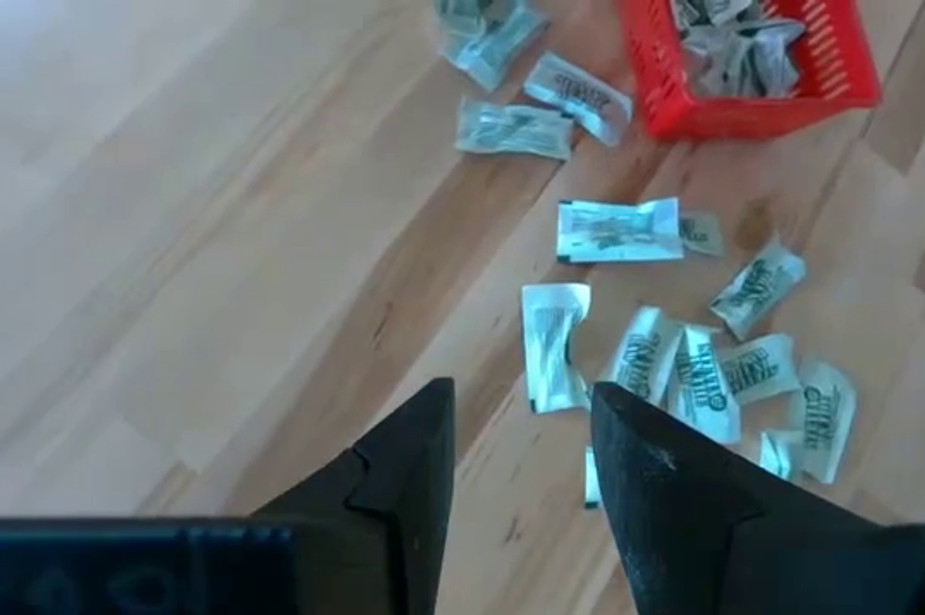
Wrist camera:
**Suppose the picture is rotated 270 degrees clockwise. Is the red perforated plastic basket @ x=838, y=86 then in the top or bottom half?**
top

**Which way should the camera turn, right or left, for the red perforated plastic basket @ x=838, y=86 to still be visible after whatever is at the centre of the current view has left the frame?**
right

